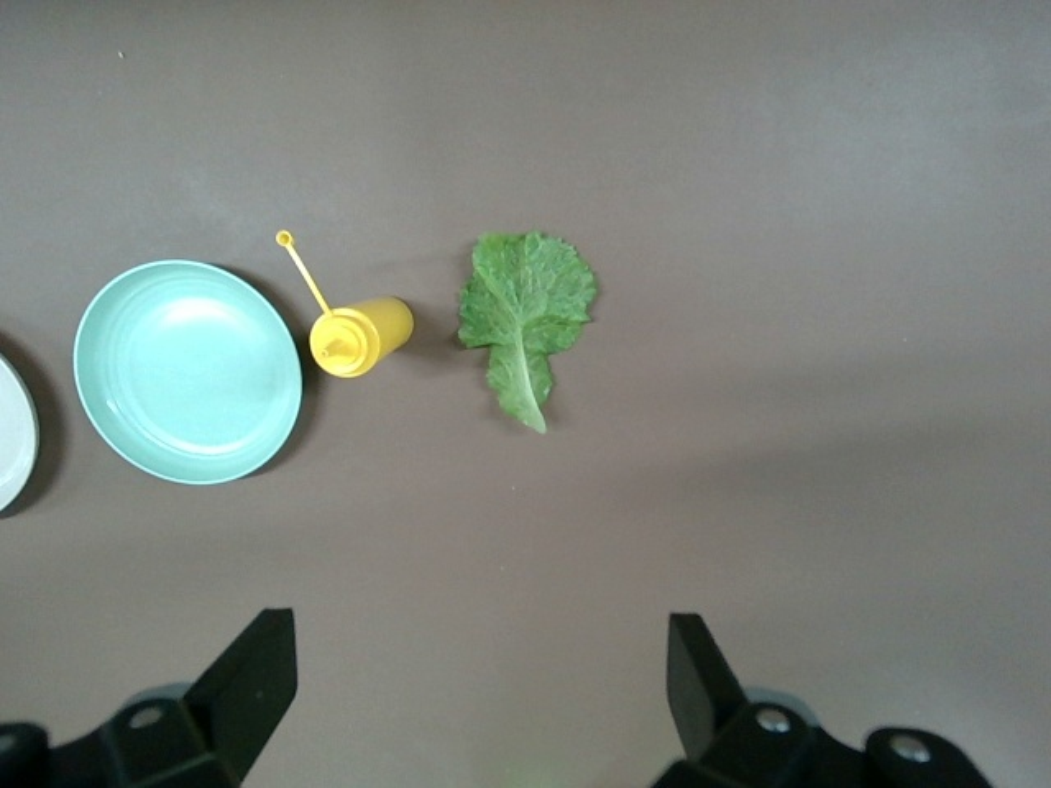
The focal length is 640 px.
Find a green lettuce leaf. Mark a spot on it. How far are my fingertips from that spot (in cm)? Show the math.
Where the fingertips would meet: pixel (487, 628), depth: about 16.4 cm
Green lettuce leaf: pixel (527, 312), depth: about 54.5 cm
Ahead = object depth - fingertip depth = 54.5 - 16.4 = 38.1 cm
Right of the fingertips: about 0.9 cm
Down from the fingertips: about -13.2 cm
Distance = sqrt(ahead^2 + right^2 + down^2) = sqrt(38.1^2 + 0.9^2 + (-13.2)^2) = 40.3 cm
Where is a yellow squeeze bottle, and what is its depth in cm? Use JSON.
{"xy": [362, 337], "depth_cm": 42.1}
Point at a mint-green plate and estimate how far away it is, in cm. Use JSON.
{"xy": [184, 370], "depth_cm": 56.9}
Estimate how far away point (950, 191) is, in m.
0.55
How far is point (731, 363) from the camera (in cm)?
57.6
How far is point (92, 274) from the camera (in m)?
0.56
